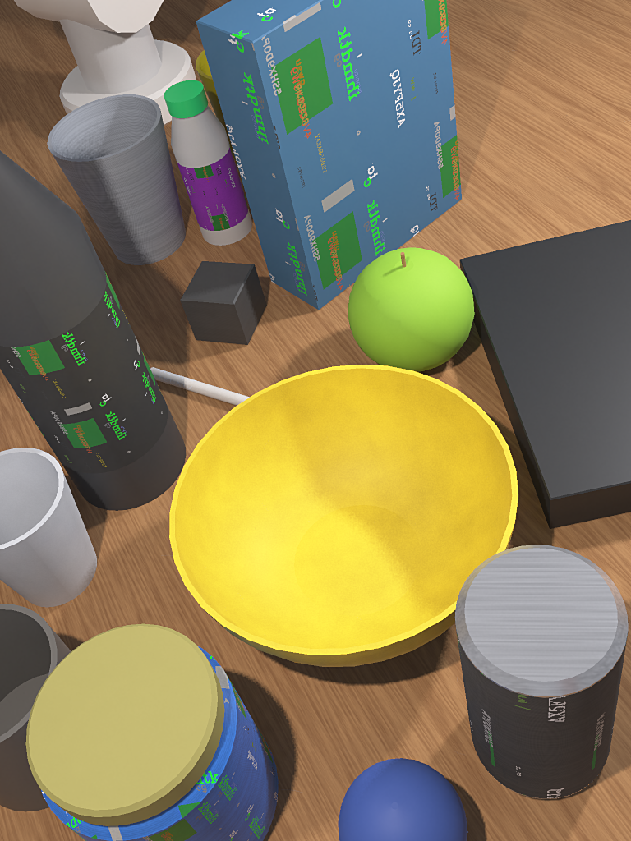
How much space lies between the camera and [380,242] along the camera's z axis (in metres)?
0.69

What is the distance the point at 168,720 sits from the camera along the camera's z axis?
370 mm

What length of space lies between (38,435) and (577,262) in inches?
15.40

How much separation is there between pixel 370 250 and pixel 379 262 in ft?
0.33

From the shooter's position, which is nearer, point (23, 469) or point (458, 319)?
point (23, 469)

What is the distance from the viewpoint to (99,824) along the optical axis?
0.36m

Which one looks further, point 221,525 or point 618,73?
point 618,73

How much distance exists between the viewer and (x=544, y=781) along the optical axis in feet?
1.33

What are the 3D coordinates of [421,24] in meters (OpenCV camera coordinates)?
(0.070, -0.262, 0.603)

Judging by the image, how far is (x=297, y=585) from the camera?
52.0cm

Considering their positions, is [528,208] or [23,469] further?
[528,208]

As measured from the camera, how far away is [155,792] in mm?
351

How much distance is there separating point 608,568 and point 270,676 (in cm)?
19.2

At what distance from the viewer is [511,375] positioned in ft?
1.83

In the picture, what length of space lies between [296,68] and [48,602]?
0.35m

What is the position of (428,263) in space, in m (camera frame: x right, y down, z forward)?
(0.071, -0.099, 0.573)

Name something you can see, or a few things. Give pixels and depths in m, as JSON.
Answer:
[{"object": "cube", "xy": [224, 302], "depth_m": 0.635}, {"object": "jar", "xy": [149, 743], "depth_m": 0.365}]

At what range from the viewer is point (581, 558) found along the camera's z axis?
36.8 centimetres
